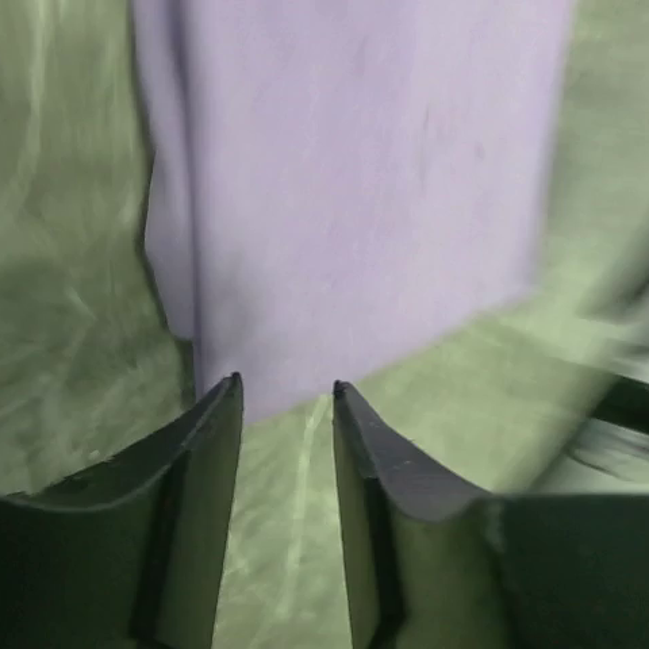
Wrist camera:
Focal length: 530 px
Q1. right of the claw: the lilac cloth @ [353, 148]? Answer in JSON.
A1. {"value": true}

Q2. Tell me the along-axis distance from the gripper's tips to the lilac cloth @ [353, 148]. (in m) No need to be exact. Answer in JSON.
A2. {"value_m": 0.11}

